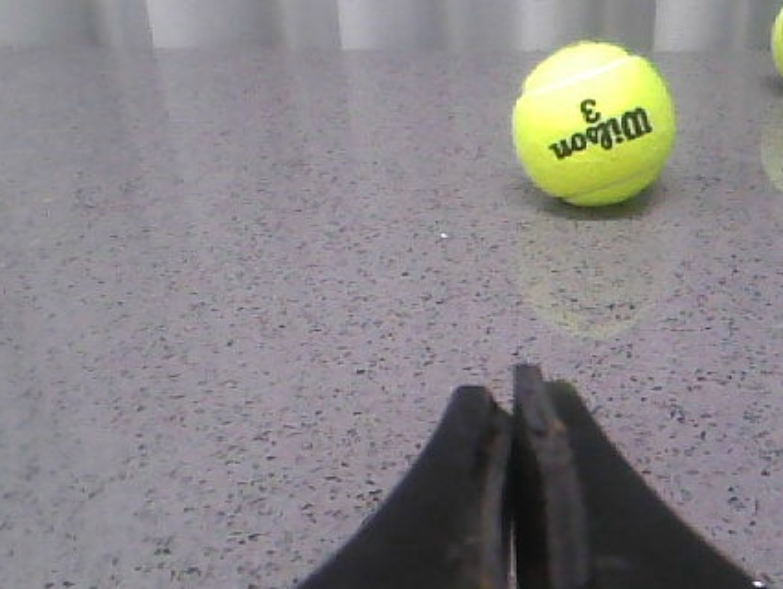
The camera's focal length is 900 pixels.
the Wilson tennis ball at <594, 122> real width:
2.6 inches
